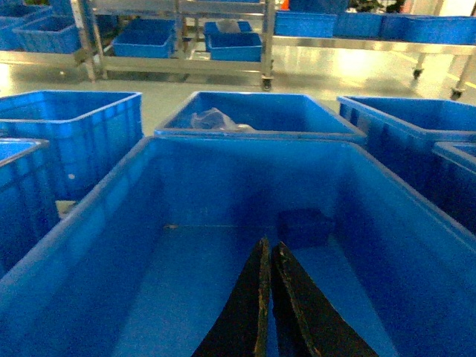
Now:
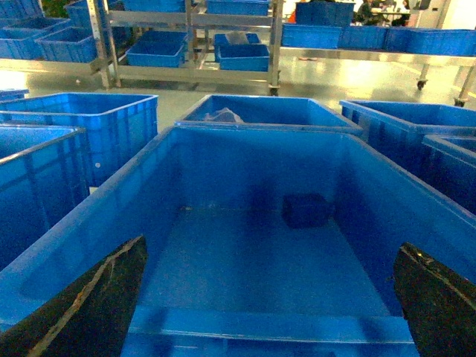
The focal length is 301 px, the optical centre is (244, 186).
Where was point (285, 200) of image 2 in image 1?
[281, 217]
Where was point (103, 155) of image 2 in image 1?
[77, 166]
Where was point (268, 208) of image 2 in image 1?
[262, 224]
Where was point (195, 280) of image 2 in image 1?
[178, 321]
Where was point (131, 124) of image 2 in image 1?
[110, 127]
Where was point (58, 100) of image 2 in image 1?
[31, 99]
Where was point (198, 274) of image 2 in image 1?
[181, 314]
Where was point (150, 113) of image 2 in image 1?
[133, 113]
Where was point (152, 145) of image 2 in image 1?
[123, 164]
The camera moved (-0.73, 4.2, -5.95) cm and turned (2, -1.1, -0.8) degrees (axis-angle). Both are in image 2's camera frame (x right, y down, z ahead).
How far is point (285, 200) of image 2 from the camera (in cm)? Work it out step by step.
Match in image 1: (281, 217)
Lens distortion: small
With the camera's turn undone = (281, 217) rotated by (-2, 1.1, 0.8) degrees = (287, 228)
Parallax in y = 228 - 200 = 28 px
Pixels from centre = 228 - 186 = 42 px
Depth = (focal length * move down - pixels from centre * move ahead) / parallax = (301 * 4.2 - 42 * (-5.95)) / 28 = (1264.2 - (-249.9)) / 28 = 1514.1 / 28 = 54.1 cm
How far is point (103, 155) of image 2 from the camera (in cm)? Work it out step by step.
Match in image 1: (77, 166)
Lens distortion: small
With the camera's turn undone = (77, 166) rotated by (-2, 1.1, 0.8) degrees = (85, 174)
Parallax in y = 174 - 155 = 19 px
Pixels from centre = 174 - 186 = -12 px
Depth = (focal length * move down - pixels from centre * move ahead) / parallax = (301 * 4.2 - (-12) * (-5.95)) / 19 = (1264.2 - 71.4) / 19 = 1192.8 / 19 = 62.8 cm
